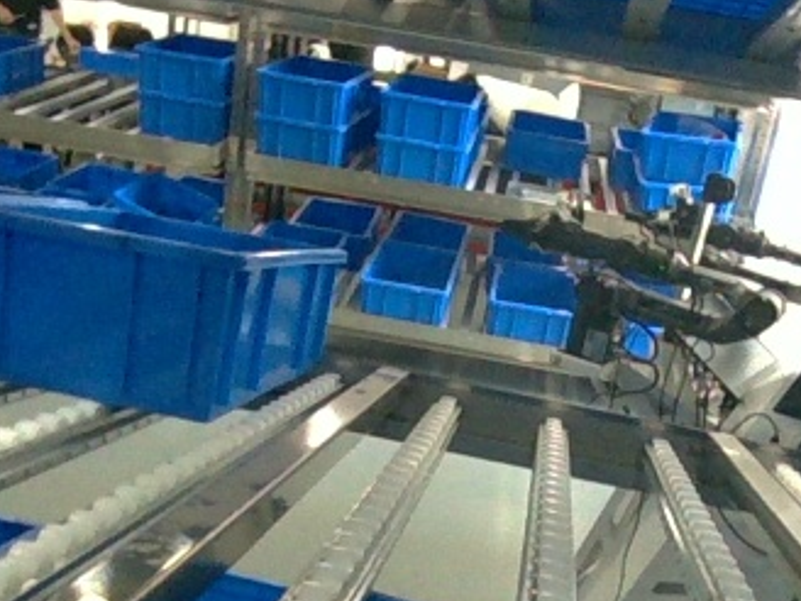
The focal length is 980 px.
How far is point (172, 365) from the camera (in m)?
0.91
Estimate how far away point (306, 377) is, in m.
1.23
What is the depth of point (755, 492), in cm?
96.3
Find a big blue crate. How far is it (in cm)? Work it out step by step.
Position in the image: (184, 321)
Edge pixels: (102, 402), (133, 236)
Size in the image = √((133 - 102)² + (402 - 236)²) = 169 px
Real size ≈ 16.5 cm
Distance from the camera = focal length × real size / size in the image = 980 × 16.5 / 169 = 95.7 cm
